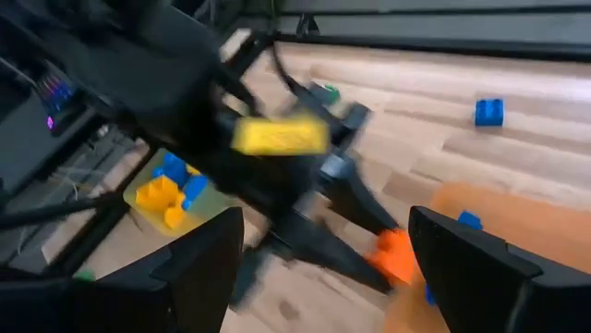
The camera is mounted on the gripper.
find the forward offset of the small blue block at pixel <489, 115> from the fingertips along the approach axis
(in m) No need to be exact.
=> Roughly 0.30 m.
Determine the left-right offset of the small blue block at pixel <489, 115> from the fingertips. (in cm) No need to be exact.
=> Maybe 24 cm to the right.
